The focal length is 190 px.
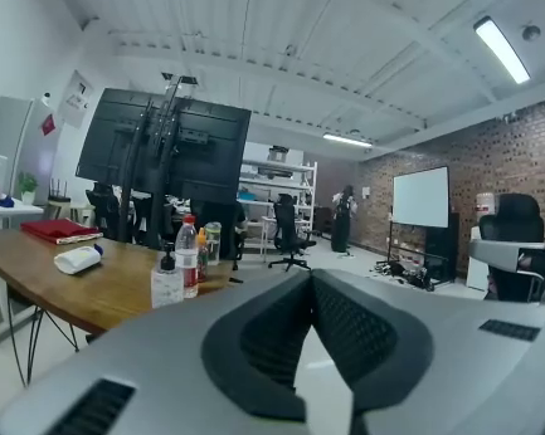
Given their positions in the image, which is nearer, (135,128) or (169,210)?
(135,128)

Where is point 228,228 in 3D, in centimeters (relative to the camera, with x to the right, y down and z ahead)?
(-48.4, 12.3, 214.8)

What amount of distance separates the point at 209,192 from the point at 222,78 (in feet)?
9.001

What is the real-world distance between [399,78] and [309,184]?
329.0cm

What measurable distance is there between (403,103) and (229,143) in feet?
11.172

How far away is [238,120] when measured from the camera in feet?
4.438

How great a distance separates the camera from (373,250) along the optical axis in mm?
4701

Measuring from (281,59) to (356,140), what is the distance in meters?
2.509

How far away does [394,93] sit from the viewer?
237.0cm

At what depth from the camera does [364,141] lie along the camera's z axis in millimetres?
3886

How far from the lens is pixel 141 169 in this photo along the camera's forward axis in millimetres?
1216

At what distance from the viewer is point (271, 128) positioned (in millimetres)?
4443

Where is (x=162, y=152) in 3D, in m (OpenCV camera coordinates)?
(-0.725, -0.387, 1.142)

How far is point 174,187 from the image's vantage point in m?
1.271

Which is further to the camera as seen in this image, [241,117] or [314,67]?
[314,67]

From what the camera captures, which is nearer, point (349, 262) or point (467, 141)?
point (467, 141)

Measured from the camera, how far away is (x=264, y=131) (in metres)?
4.449
